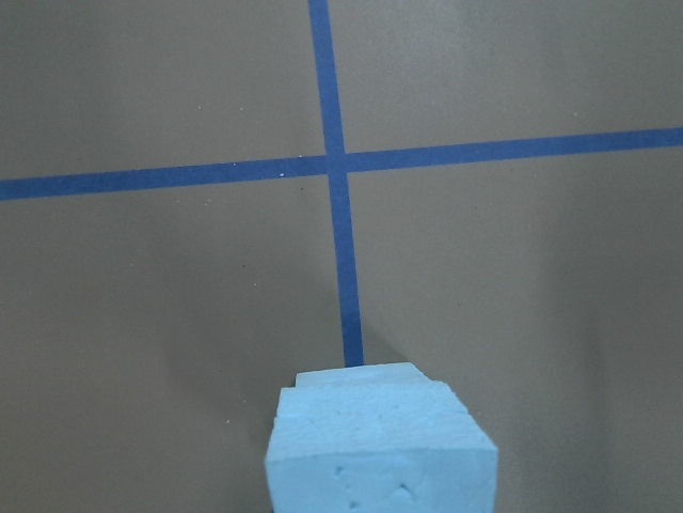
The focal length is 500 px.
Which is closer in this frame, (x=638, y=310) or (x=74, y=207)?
(x=74, y=207)

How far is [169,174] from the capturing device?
249 mm

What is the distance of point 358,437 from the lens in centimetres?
14.5

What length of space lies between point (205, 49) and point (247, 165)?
0.062 m

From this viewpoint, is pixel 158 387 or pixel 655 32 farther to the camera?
pixel 655 32

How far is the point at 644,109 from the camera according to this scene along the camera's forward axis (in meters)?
0.270

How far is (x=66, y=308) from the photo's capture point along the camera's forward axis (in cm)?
24.4

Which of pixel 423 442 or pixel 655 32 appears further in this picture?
pixel 655 32

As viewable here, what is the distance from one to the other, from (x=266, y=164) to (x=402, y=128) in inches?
2.89

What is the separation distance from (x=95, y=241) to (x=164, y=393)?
8.3 centimetres

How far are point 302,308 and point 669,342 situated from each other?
0.199 meters

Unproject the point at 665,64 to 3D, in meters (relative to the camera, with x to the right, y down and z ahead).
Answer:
(0.178, -0.107, 0.271)

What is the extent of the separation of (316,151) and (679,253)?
0.671 ft

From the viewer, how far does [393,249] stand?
25.7cm

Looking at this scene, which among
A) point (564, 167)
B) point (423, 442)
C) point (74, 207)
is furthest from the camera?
point (564, 167)

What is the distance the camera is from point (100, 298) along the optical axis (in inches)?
9.65

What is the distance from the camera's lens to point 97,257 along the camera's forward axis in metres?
0.245

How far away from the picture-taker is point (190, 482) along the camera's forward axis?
0.247 meters

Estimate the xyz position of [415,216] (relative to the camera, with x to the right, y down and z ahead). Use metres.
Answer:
(0.039, -0.022, 0.258)

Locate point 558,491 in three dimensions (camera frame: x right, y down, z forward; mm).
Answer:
(115, 123, 261)

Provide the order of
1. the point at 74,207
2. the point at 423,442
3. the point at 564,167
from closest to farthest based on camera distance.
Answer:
the point at 423,442
the point at 74,207
the point at 564,167

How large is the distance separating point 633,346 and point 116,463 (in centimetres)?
27.4

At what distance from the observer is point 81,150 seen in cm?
24.6
